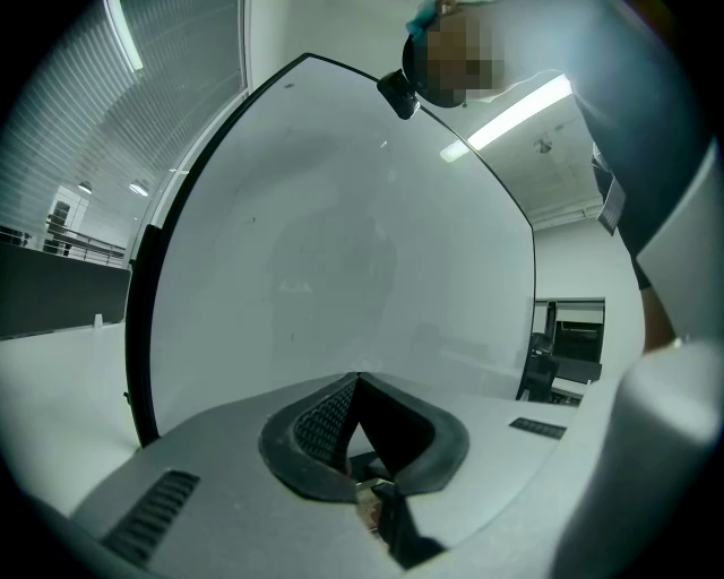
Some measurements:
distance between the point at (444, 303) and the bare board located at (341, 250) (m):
0.201
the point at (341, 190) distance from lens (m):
0.212
